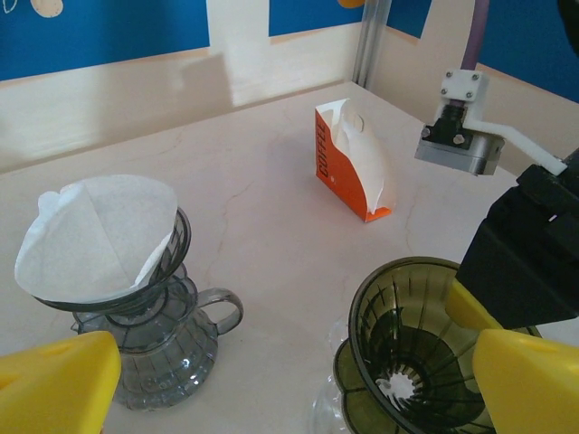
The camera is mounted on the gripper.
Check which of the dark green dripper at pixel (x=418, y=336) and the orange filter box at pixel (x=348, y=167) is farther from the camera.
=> the orange filter box
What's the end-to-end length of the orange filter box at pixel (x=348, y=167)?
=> 7.1 inches
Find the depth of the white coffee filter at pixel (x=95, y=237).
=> 10.2 inches
